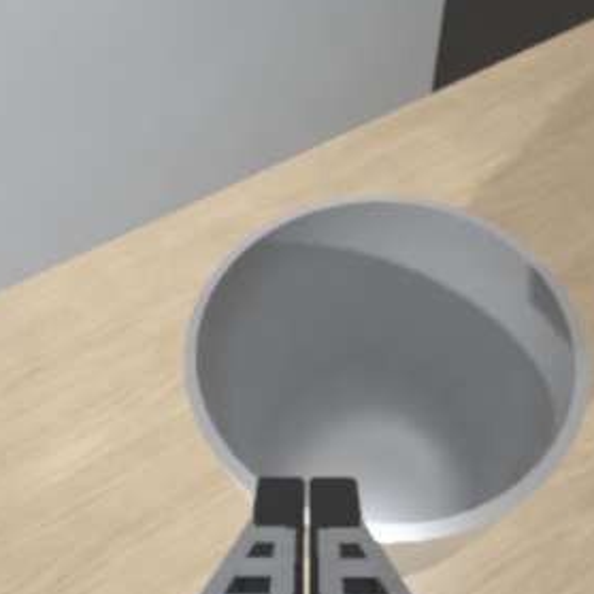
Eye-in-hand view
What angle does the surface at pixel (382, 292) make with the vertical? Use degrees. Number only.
1

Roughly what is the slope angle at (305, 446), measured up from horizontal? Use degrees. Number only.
0

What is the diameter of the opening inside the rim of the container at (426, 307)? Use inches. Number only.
4.6

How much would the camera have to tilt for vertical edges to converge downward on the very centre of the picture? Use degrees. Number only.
37

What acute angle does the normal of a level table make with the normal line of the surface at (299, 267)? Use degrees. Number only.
90

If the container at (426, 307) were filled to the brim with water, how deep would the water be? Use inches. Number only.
4.8

